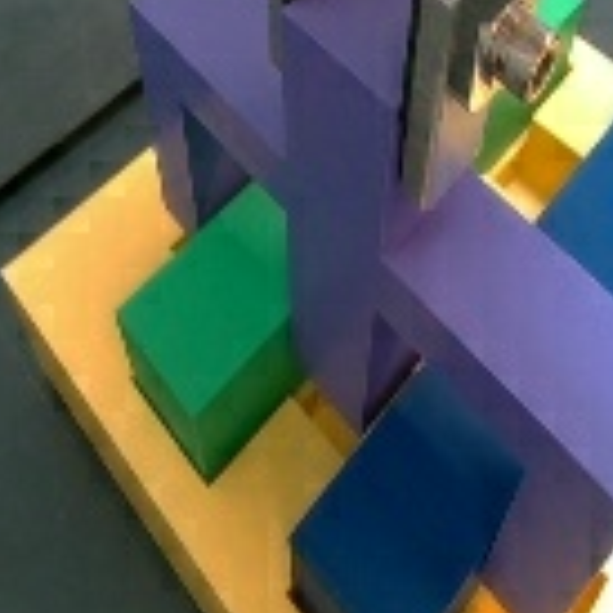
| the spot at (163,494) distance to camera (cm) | 21.0 |
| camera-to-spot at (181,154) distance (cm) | 21.2 |
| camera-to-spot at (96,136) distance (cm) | 35.1 |
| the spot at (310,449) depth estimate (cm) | 21.6 |
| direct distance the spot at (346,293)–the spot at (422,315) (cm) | 2.6 |
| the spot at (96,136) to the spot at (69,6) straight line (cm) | 4.9 |
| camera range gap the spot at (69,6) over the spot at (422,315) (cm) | 18.3 |
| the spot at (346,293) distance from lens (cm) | 17.3 |
